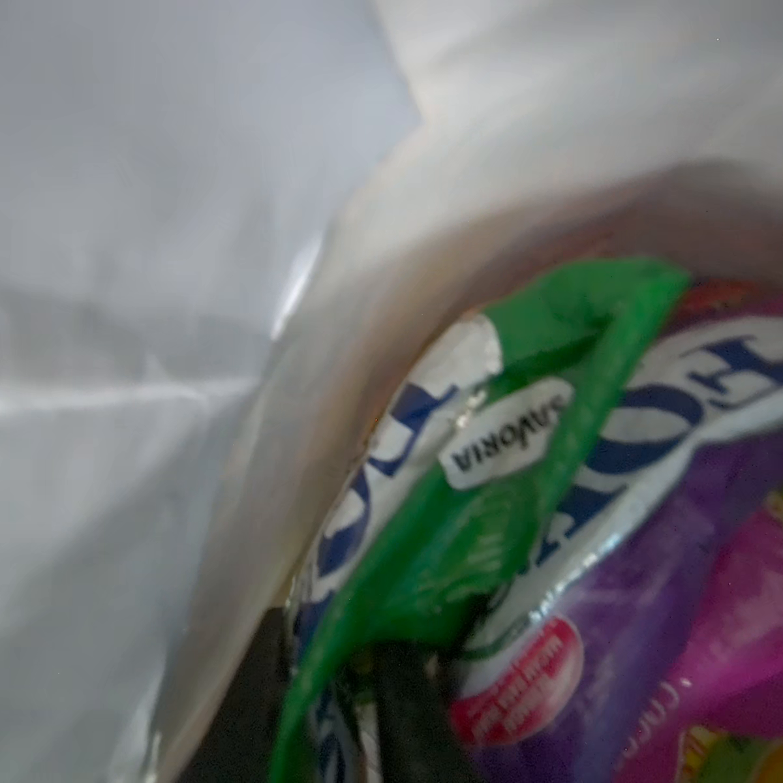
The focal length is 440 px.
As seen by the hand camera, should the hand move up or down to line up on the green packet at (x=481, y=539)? up
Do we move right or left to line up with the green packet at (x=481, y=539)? right
